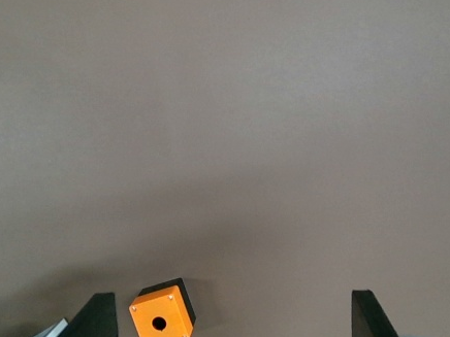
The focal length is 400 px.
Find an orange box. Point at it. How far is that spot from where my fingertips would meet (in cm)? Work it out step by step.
Where the fingertips would meet: at (234, 298), depth ≈ 16.4 cm
Orange box: at (162, 311), depth ≈ 59.7 cm
Ahead = object depth - fingertip depth = 59.7 - 16.4 = 43.3 cm
Right of the fingertips ≈ -13.6 cm
Down from the fingertips ≈ 17.9 cm
Total distance = √(ahead² + right² + down²) = √(43.3² + (-13.6)² + 17.9²) = 48.8 cm
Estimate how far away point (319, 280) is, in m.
0.652
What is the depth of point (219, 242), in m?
0.650
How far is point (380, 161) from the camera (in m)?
0.631
